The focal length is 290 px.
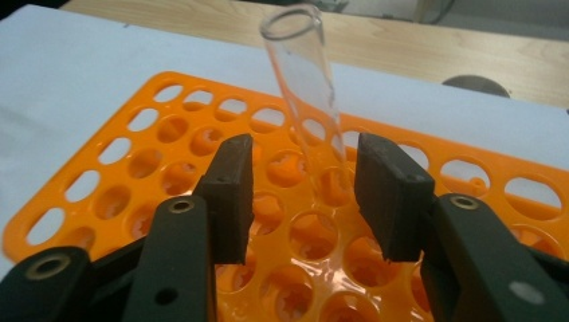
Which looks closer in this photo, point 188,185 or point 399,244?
point 399,244

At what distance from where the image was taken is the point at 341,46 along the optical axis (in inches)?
10.92

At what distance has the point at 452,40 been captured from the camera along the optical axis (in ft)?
0.849

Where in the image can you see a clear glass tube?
(301, 74)

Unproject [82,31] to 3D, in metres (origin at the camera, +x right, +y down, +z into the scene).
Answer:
(-0.232, -0.149, 0.333)

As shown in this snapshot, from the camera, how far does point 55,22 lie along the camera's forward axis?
35.5cm

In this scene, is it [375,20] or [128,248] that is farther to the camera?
[375,20]

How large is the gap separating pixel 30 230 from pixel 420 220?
16.1 centimetres

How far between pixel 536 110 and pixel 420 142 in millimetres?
118

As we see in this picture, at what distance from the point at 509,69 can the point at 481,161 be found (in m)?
0.169

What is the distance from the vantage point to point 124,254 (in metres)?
0.068

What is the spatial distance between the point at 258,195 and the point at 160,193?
0.148 ft

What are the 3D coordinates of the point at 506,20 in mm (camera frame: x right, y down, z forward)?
(954, -601, 1242)

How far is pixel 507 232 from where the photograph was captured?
60 mm

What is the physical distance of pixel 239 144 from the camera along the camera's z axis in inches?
3.71

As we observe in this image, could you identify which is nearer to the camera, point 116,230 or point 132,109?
point 116,230

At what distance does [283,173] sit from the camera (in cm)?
12.8

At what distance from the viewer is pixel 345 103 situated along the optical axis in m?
0.210
